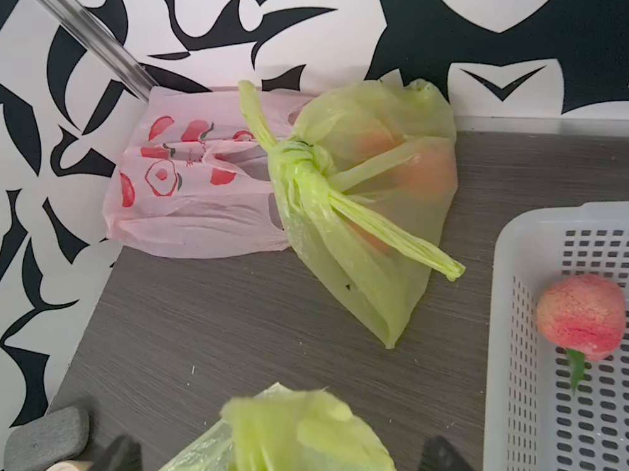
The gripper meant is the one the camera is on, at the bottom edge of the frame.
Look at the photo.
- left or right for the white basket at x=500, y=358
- My answer: right.
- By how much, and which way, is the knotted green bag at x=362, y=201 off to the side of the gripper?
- Just about 6.2 centimetres to the right.
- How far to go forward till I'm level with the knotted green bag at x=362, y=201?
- 29.3 centimetres.
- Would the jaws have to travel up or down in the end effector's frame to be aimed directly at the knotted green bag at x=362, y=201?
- The gripper should go down.
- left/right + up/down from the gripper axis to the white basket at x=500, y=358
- The gripper should go 15.4 centimetres to the right and 14.1 centimetres down.
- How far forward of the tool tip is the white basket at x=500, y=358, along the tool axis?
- Roughly 17.6 centimetres ahead of the tips.
